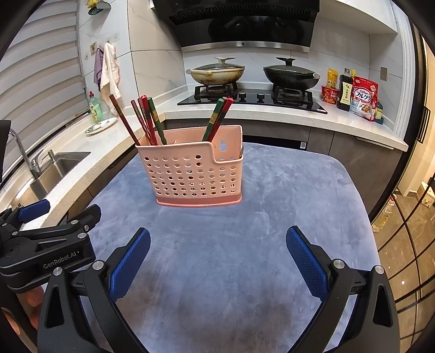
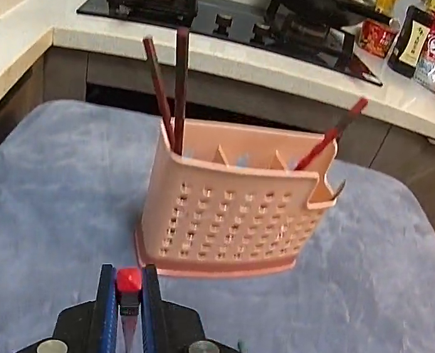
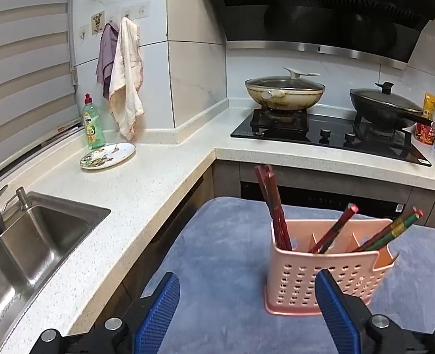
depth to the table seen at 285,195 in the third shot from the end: 13.9 inches.
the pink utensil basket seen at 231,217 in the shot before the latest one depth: 13.5 inches.
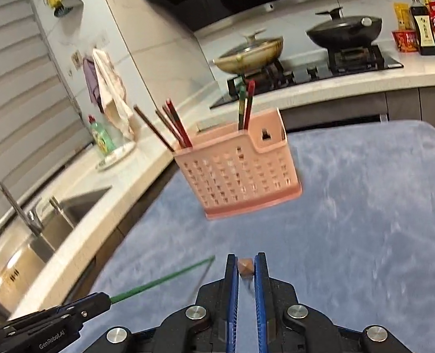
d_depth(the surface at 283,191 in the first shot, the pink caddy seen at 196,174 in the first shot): 2.8 inches.
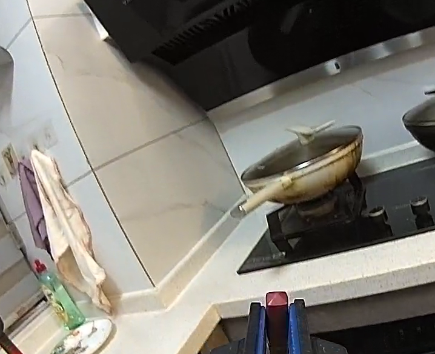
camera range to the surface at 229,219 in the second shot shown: 13.6 inches.
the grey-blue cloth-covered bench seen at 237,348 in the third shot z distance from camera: 11.1 inches.
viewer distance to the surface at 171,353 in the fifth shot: 25.1 inches.
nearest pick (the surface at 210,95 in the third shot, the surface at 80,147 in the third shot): The surface at 80,147 in the third shot.
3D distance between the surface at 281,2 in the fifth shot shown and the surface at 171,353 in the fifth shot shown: 33.0 inches.
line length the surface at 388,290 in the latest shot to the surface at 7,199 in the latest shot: 41.0 inches.
